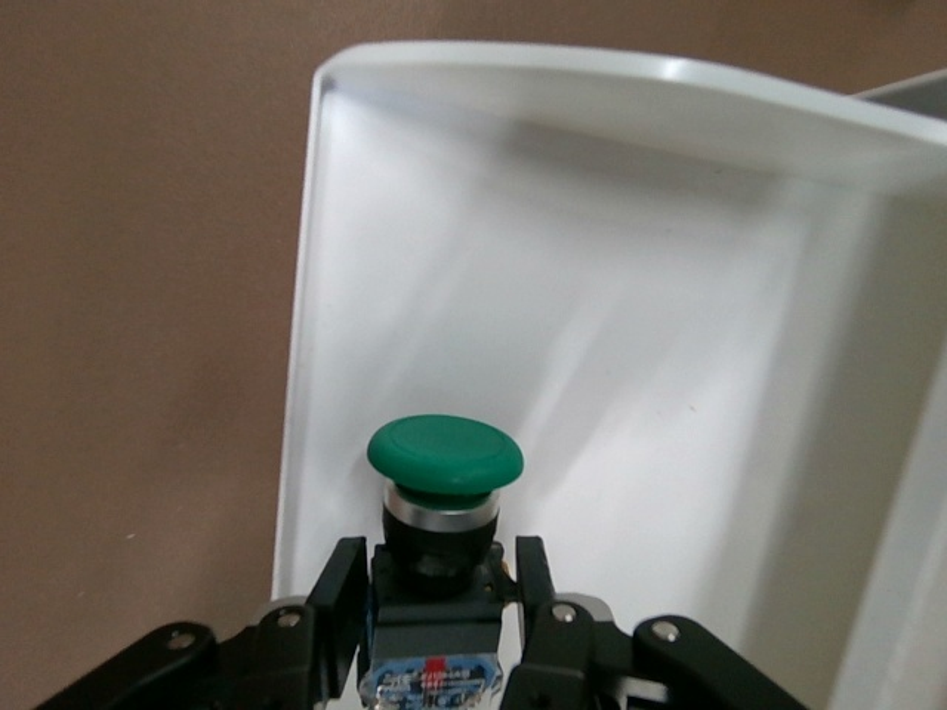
Operator: longest dimension the domed glossy green button
I need it in centimeters. No need to be exact. Leave out the unit.
Robot: 4
Operator: How far away does the domed glossy green button sit from the point where this was shot in centimeters? No need to be exact. Leave out the unit.
Robot: 13
